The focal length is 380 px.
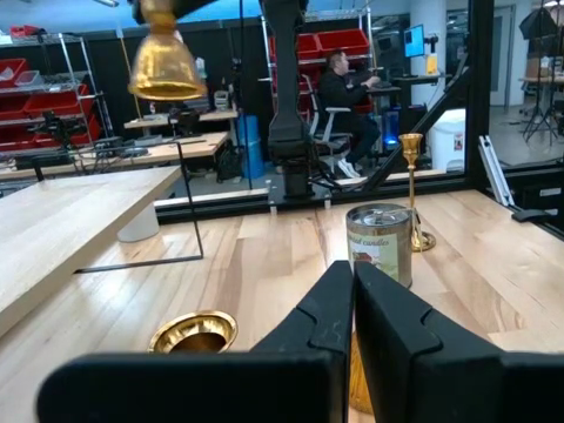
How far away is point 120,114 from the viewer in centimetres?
482.3

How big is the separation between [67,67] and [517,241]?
521.6 centimetres

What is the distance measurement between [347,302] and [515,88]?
4.67 meters

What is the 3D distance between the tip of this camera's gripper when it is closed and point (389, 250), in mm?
259

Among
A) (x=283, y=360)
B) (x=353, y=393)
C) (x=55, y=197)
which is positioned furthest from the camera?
(x=55, y=197)

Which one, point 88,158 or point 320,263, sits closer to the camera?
point 320,263

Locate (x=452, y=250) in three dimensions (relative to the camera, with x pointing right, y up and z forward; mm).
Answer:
(240, -55, 511)

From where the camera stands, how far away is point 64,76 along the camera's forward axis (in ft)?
15.13

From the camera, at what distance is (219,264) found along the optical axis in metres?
0.57

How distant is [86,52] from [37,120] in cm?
98.2

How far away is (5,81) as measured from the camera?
14.661 feet

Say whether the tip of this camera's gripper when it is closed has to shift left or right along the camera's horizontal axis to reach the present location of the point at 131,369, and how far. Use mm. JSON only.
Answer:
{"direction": "left", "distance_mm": 35}

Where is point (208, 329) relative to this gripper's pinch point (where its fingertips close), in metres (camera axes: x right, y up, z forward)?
(-0.088, -0.090, 0.254)

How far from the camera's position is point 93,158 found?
2.38 meters

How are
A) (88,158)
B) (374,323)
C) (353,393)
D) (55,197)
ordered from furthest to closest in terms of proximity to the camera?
(88,158) → (55,197) → (353,393) → (374,323)

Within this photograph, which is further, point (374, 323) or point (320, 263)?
point (320, 263)

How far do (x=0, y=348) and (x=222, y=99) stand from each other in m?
4.38

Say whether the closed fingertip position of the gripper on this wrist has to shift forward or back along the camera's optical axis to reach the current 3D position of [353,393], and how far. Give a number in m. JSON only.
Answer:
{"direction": "forward", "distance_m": 0.186}

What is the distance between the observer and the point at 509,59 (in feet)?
12.34

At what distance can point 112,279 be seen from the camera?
579mm

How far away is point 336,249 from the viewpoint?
567mm

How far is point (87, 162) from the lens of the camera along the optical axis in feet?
7.34

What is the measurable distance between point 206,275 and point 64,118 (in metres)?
5.00

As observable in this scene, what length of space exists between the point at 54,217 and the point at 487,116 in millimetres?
718

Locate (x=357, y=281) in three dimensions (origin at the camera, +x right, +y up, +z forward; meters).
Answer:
(0.018, -0.017, 0.090)

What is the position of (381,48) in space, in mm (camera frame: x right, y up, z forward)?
(1126, 1840, 4215)

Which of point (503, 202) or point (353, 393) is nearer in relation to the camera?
point (353, 393)
